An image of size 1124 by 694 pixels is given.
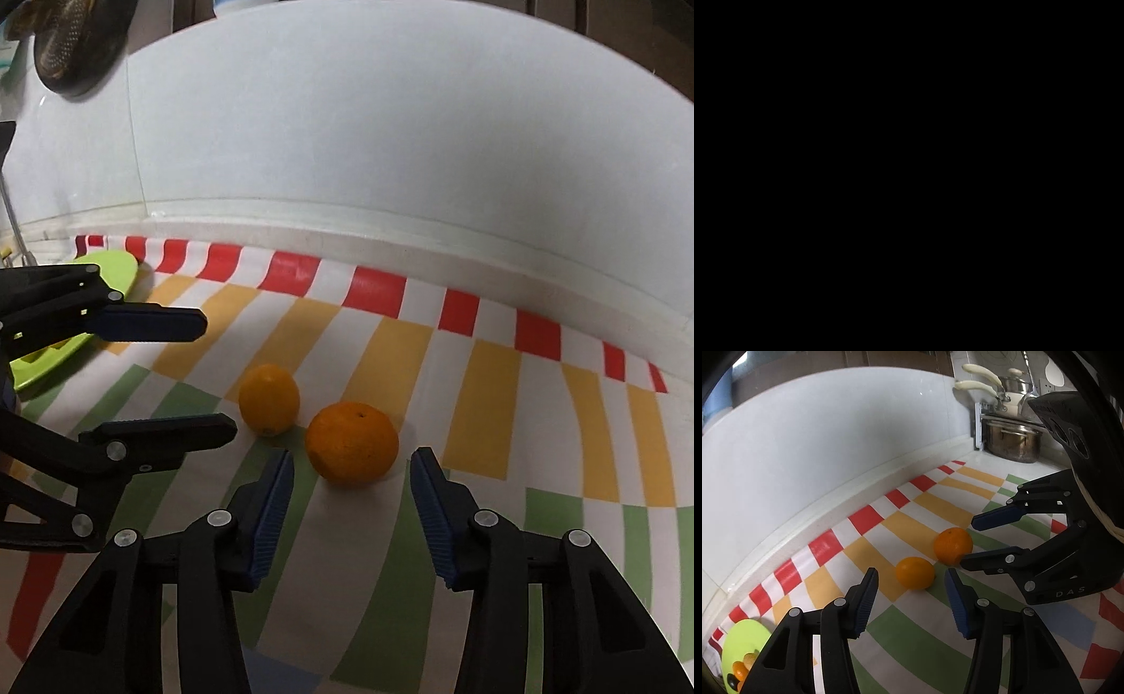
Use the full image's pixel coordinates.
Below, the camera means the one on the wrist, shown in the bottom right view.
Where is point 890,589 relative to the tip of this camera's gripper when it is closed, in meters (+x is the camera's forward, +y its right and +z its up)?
(0.027, -0.021, -0.026)

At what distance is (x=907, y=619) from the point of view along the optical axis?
0.131 metres

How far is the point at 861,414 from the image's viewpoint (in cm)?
19.2

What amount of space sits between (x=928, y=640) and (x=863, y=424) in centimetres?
28.6

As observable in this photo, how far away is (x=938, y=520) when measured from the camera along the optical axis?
22.7 centimetres

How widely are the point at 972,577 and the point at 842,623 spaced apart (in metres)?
0.133

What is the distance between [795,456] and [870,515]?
0.144m

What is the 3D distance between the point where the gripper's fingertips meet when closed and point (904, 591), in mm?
36

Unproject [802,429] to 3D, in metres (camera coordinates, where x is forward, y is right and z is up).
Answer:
(0.143, -0.139, 0.129)

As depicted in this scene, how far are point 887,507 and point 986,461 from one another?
0.304 meters

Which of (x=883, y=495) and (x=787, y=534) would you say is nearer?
(x=787, y=534)

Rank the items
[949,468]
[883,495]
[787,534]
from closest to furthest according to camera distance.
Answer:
[787,534], [883,495], [949,468]

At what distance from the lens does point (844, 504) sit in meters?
0.226

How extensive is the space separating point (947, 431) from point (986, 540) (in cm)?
31.9

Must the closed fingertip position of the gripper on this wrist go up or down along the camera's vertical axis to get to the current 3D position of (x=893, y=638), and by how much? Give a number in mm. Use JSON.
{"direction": "down", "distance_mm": 60}

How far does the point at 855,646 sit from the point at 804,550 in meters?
0.151

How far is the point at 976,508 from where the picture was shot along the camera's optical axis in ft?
0.771

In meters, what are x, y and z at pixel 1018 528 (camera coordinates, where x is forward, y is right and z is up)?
(0.191, 0.150, 0.002)

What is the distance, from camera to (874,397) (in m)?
0.189

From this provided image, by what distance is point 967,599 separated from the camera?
7.9cm

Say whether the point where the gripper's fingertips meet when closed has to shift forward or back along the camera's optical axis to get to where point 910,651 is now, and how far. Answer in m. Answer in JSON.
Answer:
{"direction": "back", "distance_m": 0.022}

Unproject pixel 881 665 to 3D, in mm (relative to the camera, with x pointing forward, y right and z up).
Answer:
(99, -25, -114)

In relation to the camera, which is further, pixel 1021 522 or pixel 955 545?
pixel 1021 522

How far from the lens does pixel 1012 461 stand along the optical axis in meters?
0.382

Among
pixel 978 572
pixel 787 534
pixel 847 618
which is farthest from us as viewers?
pixel 787 534

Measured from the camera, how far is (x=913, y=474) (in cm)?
30.5
